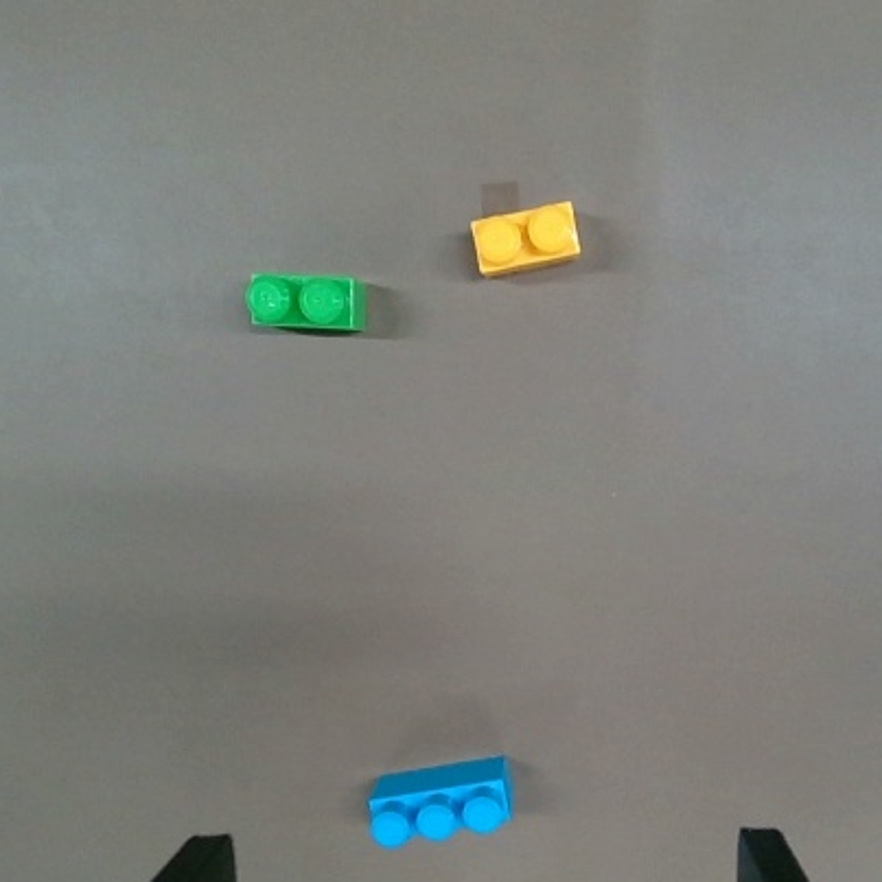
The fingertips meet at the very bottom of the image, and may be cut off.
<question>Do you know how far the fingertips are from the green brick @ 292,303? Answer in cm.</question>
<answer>43.6 centimetres</answer>
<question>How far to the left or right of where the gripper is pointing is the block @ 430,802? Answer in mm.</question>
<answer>Left: 70 millimetres</answer>
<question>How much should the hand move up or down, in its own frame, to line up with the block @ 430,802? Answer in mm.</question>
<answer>Down: 165 millimetres</answer>
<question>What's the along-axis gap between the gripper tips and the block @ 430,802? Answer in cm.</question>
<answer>40.8 centimetres</answer>
